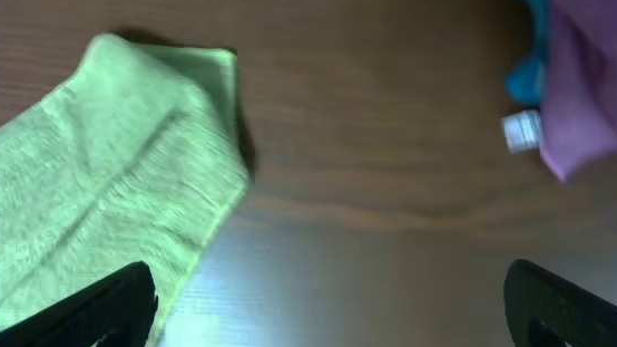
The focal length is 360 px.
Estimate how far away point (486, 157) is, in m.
0.263
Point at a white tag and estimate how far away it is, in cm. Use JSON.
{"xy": [522, 129], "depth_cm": 26.0}
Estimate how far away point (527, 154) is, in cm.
26.3
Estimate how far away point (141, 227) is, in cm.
26.4
